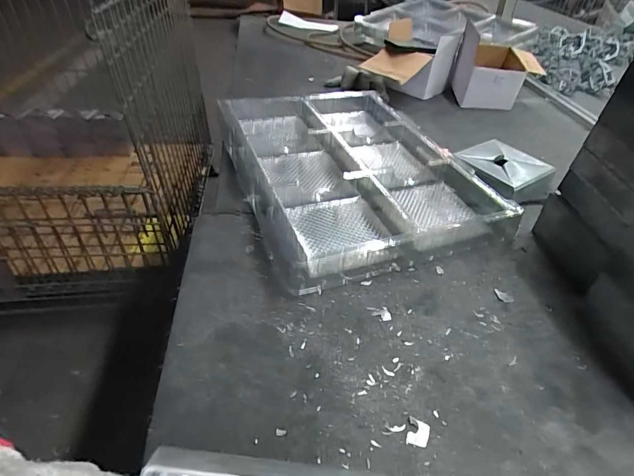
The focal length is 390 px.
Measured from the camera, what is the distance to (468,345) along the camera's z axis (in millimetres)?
393

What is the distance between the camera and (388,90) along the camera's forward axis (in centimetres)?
88.4

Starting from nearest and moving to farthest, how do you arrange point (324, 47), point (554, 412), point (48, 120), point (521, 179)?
point (554, 412) → point (521, 179) → point (324, 47) → point (48, 120)

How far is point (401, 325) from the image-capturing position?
41.2 centimetres

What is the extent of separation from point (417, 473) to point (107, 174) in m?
1.858

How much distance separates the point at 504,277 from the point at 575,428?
0.617ft

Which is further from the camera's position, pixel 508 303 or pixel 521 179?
pixel 521 179

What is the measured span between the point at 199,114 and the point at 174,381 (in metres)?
1.888

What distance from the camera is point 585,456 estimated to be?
1.007 ft

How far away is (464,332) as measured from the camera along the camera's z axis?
407 mm

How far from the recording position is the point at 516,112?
0.871 meters

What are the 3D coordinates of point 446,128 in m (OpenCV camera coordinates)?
(0.272, -0.229, 0.786)

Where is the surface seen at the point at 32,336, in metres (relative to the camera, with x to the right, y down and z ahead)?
(-0.847, 0.297, 1.255)

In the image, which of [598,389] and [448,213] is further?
[448,213]

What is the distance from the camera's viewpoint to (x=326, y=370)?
0.369m

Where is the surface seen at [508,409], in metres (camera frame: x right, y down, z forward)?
(0.176, 0.157, 0.339)

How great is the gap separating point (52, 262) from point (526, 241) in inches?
49.53

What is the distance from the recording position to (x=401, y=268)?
0.476 m

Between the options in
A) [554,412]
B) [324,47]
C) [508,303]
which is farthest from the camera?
[324,47]

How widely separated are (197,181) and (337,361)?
57.88 inches

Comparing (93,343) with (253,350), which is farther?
(93,343)

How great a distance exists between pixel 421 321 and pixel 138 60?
7.285ft

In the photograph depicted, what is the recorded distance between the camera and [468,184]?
23.26 inches
